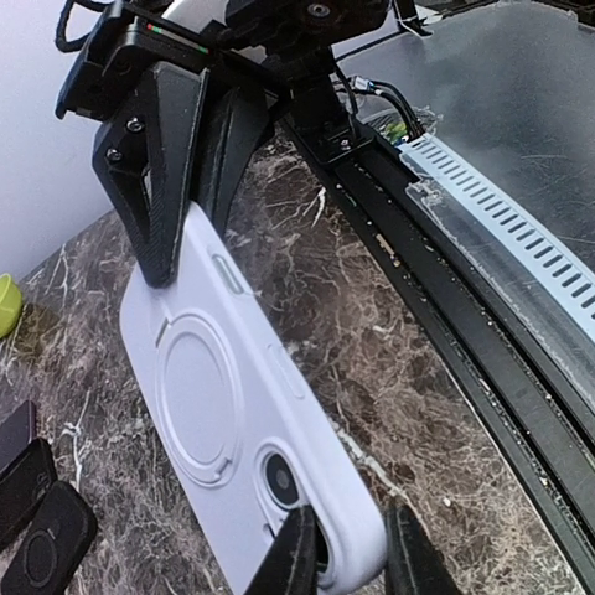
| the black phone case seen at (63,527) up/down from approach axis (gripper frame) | Down by 0.20 metres |
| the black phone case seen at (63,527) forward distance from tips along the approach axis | 0.11 metres |
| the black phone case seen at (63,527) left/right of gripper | Left |
